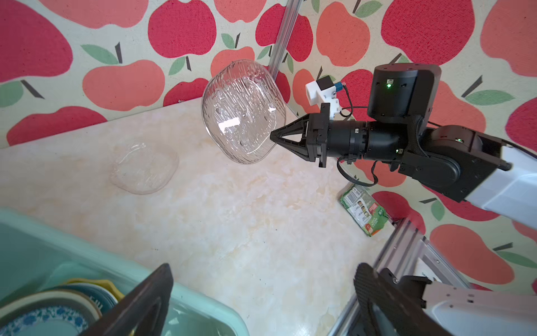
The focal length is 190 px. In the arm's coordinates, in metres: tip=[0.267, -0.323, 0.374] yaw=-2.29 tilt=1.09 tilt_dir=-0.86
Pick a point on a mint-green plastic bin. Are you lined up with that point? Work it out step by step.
Mint-green plastic bin: pixel (203, 302)
Spot straight below the gripper: (215, 298)
Gap right in the image ≈ -0.025 m
Gap up in the image ≈ -0.010 m
Image right, in the arm's axes = (cos(yaw), sin(yaw)) = (cos(-2.29), sin(-2.29)) = (-0.659, -0.752)
Image up, in the arm's axes = (-sin(yaw), cos(yaw)) = (0.752, -0.659)
Move = gap right × image right + gap up × image up = -0.025 × (-0.659, -0.752) + (-0.010) × (0.752, -0.659) = (0.009, 0.025) m
Target = tip + move = (0.267, -0.323) + (0.009, 0.025) = (0.276, -0.298) m
Distance to move = √(0.009² + 0.025²) = 0.027 m
Lined up (within 0.02 m)? 0.027 ≥ 0.02, so no
